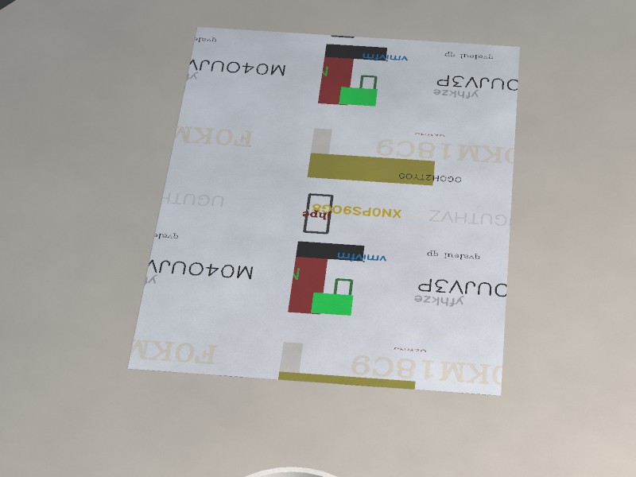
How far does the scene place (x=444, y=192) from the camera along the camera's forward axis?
140.0 centimetres

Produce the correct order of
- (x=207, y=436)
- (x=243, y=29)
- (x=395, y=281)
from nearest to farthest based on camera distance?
(x=207, y=436), (x=395, y=281), (x=243, y=29)

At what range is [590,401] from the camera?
4.214 feet

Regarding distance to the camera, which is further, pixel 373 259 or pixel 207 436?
pixel 373 259

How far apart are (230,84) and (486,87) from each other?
0.16 metres

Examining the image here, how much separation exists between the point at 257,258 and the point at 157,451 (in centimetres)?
15.4

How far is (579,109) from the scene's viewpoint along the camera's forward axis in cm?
145.2

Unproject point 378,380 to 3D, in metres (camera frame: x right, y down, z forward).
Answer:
(0.034, 0.079, 1.295)

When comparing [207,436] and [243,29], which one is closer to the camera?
[207,436]

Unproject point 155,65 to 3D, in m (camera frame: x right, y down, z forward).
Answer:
(-0.104, -0.111, 1.482)

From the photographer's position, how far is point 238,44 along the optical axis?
1.50m

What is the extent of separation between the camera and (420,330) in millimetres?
1321

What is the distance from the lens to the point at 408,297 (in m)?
1.34

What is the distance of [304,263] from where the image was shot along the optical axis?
4.457 feet

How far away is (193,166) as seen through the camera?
1.42 m

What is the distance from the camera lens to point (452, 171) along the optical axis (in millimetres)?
1413

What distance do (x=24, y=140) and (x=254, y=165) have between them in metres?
0.14

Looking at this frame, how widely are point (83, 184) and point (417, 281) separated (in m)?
0.22

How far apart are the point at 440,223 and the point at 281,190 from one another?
100mm

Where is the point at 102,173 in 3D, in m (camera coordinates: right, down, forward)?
(-0.132, -0.040, 1.412)

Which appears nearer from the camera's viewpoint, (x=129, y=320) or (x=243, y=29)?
(x=129, y=320)

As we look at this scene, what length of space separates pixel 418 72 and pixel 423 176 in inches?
3.73

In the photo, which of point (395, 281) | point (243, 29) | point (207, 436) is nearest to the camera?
point (207, 436)
